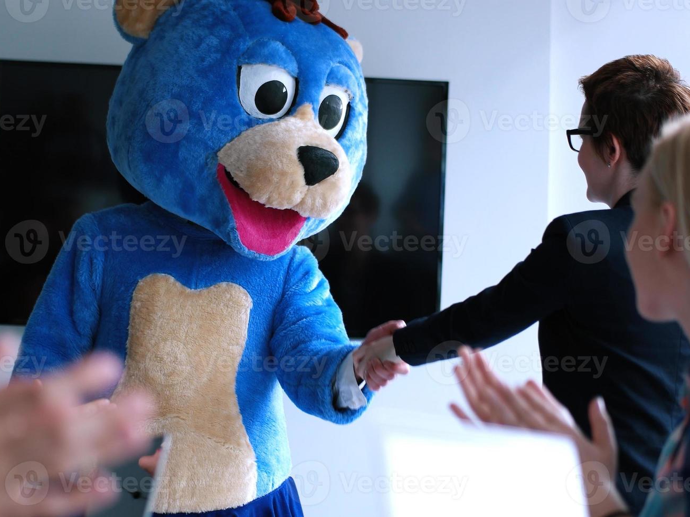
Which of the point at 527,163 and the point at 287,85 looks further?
the point at 527,163

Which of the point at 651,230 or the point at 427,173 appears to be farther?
the point at 427,173

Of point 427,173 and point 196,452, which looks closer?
point 196,452

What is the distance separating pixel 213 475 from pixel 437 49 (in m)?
1.87

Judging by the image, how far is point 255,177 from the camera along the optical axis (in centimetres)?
134

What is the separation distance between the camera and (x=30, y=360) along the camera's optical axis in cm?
137

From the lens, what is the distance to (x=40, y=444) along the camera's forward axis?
18.1 inches

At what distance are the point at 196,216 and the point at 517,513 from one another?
2.85 ft

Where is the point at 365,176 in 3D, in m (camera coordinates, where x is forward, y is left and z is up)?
(2.62, -0.07, 0.30)

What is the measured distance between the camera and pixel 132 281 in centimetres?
144

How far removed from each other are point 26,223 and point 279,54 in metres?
1.40

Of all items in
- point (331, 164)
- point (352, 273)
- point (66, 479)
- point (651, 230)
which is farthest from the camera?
point (352, 273)

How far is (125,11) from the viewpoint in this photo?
1502 millimetres

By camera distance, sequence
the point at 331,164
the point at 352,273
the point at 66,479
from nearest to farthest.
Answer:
the point at 66,479 < the point at 331,164 < the point at 352,273

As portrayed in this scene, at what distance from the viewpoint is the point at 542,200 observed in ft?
9.01

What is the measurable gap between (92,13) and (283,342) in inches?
66.5

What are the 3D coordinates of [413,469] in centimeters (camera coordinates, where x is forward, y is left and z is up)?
(209, -20, -61)

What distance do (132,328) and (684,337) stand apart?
1007mm

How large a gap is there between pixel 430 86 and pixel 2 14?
154 centimetres

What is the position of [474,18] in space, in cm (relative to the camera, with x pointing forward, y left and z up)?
(271, -48, 89)

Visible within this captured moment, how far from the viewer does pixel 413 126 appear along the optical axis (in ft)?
8.60

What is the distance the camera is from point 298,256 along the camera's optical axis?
62.5 inches

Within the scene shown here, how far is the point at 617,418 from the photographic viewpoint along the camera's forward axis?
124 centimetres
